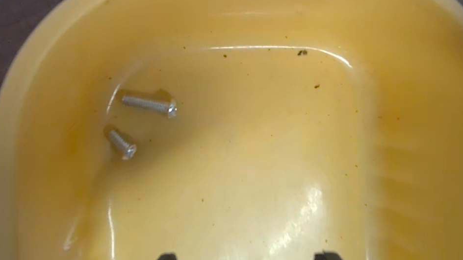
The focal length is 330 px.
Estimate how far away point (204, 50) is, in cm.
15.8
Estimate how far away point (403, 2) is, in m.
0.115
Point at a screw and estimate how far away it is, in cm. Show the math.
Location: (162, 105)
Endpoints: (124, 94), (177, 109)
Size in pixels = √((177 - 124)² + (109 - 94)²) = 55 px
Real size ≈ 2.4 cm
Distance from the camera = focal length · real size / size in pixels = 330 · 2.4 / 55 = 14.4 cm
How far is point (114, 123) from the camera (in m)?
0.148
